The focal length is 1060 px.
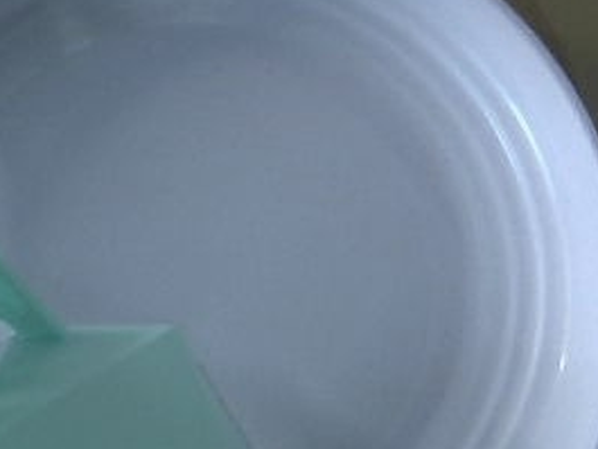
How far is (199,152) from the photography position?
0.820ft

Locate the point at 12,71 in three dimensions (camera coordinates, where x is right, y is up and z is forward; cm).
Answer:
(-6.6, 3.6, 24.0)

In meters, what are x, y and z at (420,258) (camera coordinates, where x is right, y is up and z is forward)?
(0.029, -0.008, 0.259)

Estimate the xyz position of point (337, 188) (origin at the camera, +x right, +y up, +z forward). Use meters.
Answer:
(0.009, 0.009, 0.254)

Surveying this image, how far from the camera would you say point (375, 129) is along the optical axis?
0.250 m

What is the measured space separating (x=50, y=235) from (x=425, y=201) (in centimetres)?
9.0

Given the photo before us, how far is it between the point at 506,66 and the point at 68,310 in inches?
4.70

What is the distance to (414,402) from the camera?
27.0cm

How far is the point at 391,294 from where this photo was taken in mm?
263

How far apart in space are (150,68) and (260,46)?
0.026 m

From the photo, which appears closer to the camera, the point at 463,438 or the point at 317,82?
the point at 317,82

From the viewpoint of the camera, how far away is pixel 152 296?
25.9 centimetres

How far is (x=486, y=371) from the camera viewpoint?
0.875ft

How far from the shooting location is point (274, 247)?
25.8 cm

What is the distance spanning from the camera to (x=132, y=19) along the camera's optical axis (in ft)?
0.783

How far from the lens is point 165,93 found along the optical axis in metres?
0.245

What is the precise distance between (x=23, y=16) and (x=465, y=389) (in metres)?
0.140

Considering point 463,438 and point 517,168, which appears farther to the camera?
point 463,438

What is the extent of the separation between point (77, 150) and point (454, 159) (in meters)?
0.088

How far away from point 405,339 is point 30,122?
0.348 feet
